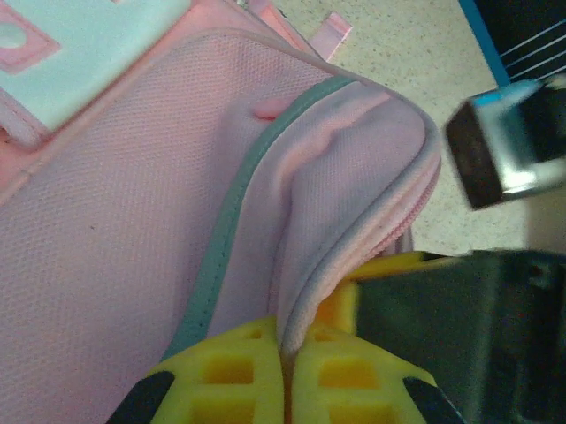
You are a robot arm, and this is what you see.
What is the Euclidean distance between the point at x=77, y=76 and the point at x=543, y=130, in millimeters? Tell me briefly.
Measured in 3D, the distance from the point at x=77, y=76 to the point at x=543, y=130 is 175 millimeters.
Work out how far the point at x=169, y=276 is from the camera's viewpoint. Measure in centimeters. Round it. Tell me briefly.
The point at x=169, y=276 is at a depth of 14 centimeters.
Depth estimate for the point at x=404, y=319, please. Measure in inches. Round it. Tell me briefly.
The estimated depth of the point at x=404, y=319 from the camera is 4 inches.
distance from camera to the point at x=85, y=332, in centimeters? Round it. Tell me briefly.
From the lens, the point at x=85, y=332 is about 12 centimeters away.
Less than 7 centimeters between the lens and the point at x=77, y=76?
no
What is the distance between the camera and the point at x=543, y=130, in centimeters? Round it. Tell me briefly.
The camera sees the point at x=543, y=130 at a depth of 11 centimeters.
